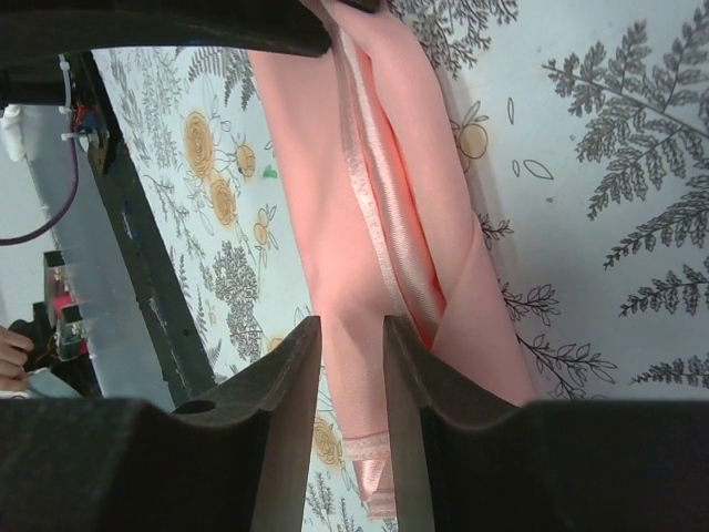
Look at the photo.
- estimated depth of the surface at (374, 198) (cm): 15
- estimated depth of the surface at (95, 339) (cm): 70
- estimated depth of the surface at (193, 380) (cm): 37
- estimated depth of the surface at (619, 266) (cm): 11
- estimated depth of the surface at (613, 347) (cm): 11
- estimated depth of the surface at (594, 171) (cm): 11
